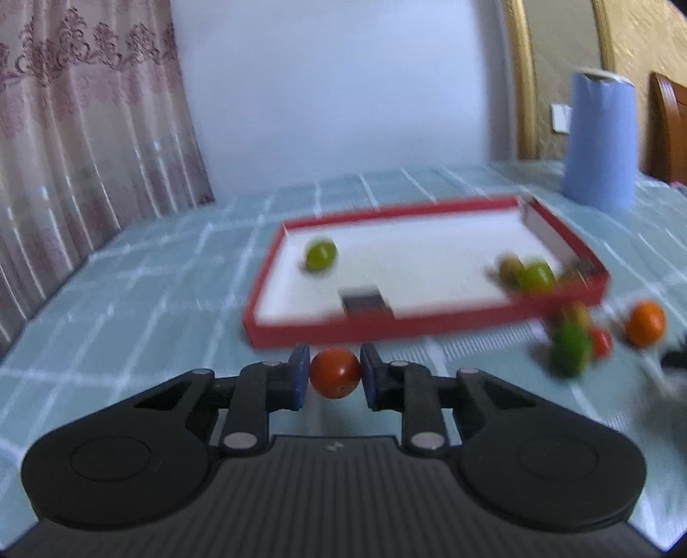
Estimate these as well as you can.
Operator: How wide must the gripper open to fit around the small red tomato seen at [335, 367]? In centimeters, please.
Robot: 2.2
